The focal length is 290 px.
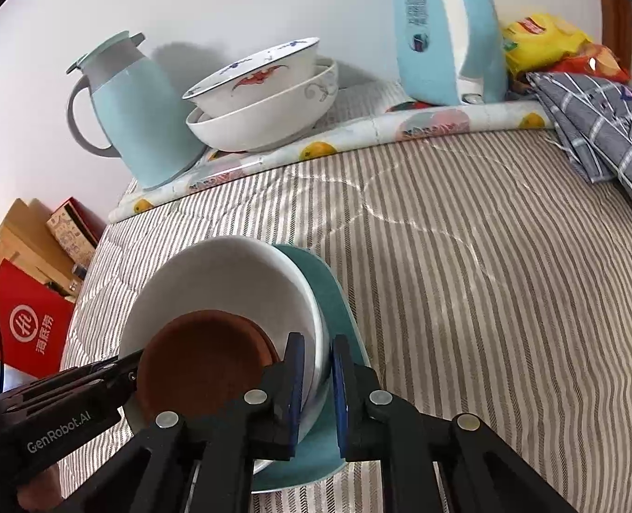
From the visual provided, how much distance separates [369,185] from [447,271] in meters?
0.108

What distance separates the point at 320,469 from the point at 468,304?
0.433 ft

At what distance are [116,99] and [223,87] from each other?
0.171m

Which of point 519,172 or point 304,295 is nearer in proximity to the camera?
point 304,295

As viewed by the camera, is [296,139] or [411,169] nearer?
[411,169]

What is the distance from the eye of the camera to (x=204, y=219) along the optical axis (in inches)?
11.55

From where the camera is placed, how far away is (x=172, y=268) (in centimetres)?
14.9

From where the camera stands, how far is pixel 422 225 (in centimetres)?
20.9

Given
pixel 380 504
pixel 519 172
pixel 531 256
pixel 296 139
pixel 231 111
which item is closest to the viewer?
pixel 380 504

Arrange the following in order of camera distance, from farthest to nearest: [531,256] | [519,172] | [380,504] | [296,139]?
[296,139] > [519,172] > [531,256] > [380,504]

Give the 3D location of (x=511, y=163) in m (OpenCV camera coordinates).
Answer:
(0.188, -0.093, 0.219)

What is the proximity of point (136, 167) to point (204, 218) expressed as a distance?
0.569ft

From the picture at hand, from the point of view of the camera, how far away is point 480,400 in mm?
129

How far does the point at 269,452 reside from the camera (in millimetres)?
62

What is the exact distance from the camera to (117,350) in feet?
0.750

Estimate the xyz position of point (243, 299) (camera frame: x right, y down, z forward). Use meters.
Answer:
(-0.041, 0.024, 0.156)

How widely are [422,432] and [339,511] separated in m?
0.114

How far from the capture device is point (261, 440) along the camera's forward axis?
6.3cm

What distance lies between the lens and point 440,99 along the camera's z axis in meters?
0.276

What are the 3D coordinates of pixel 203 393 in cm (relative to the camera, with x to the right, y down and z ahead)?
(-5.6, 6.7, 12.2)

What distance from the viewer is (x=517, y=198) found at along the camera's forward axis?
19.6cm

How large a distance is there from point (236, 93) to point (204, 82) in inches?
5.48

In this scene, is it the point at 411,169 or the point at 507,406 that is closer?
the point at 507,406
